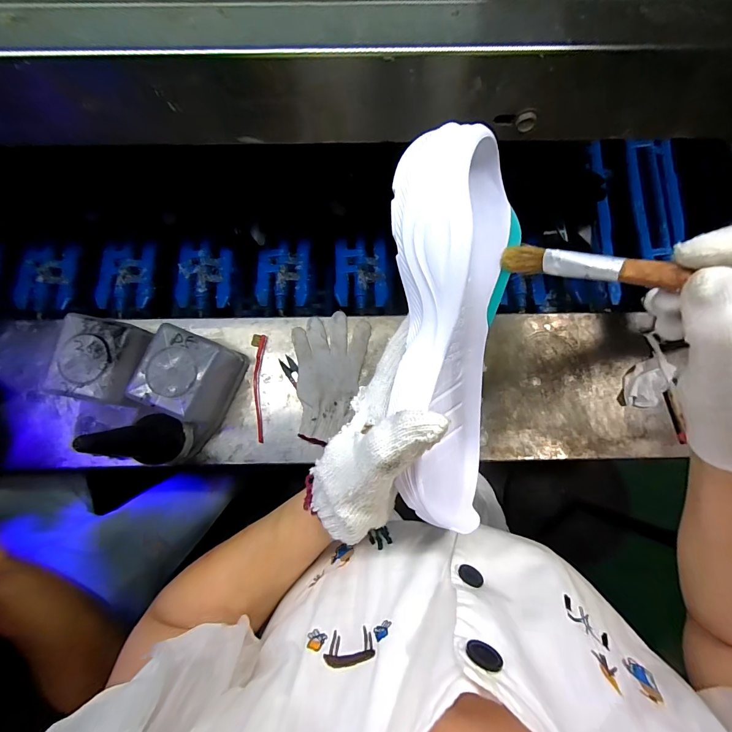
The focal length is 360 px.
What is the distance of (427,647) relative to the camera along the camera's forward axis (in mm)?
195

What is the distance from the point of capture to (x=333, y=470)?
215mm

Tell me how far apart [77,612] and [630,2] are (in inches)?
31.72

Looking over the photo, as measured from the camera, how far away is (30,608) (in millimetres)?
412

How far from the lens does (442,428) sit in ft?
0.552

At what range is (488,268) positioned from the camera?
0.741 feet

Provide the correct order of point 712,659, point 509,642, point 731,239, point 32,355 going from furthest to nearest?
point 32,355, point 712,659, point 509,642, point 731,239

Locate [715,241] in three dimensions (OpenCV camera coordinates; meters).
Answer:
(0.140, -0.050, 0.144)

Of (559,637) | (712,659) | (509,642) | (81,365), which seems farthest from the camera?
(81,365)

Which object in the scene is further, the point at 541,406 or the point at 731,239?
the point at 541,406

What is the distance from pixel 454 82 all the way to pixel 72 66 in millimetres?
439

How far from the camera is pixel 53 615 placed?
1.424 ft

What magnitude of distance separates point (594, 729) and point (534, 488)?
4.183 ft

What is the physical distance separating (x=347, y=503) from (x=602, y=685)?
0.165 meters

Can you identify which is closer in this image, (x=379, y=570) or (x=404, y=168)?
(x=404, y=168)

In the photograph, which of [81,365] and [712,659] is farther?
[81,365]

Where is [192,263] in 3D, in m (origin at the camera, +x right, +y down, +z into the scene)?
(-0.311, -0.184, 0.642)

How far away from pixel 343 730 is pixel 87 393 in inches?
18.59

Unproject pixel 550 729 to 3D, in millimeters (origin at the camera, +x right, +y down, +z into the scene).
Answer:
(78, 154, 152)

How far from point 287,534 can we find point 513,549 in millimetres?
171

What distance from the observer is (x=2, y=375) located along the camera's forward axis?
1.820ft

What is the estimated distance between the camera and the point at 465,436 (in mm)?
260

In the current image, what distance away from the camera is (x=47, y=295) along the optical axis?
60.8cm
